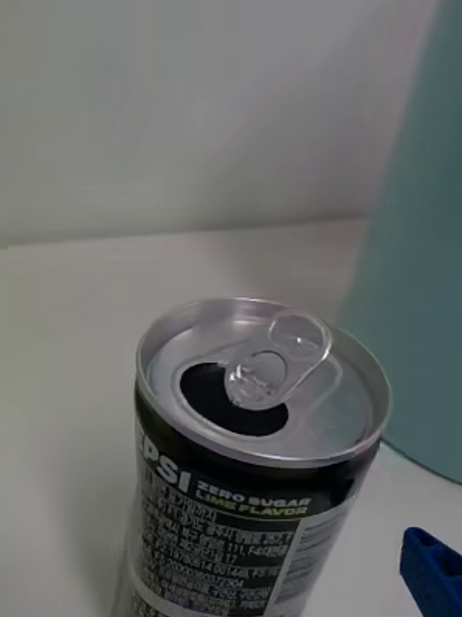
Find the depth of point (309, 152). A rough figure will do. 43 centimeters
Could you estimate how far point (309, 520) is from the camera? A rough figure will do. 11 centimeters
From where this photo was taken, how far away is the can at (251, 501)? A rough figure will do. 11 centimeters
does point (134, 36) exceed 20 centimeters in distance from the camera yes
Which of point (306, 211) and point (165, 464) is at the greater distance from the camera? point (306, 211)
In this photo, does point (253, 548) lie less than 20 centimeters from the point the shot was taken from? yes
How far away from the viewer does point (107, 472) sit? A rough figure will do. 23 centimeters
